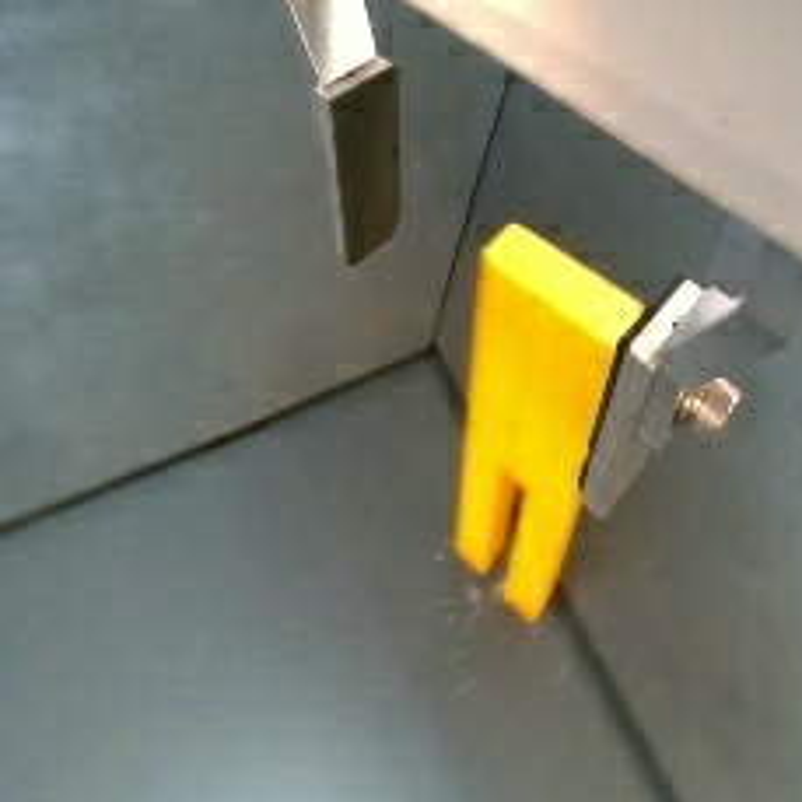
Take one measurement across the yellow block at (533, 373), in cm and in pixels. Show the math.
Physical size ≈ 15.0 cm
Edges: (473, 566), (570, 256)
Size in the image = sqrt((570 - 473)^2 + (566 - 256)^2) = 325 px
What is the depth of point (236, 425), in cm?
33.0
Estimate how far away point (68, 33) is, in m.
0.281
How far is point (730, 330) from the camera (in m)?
0.094
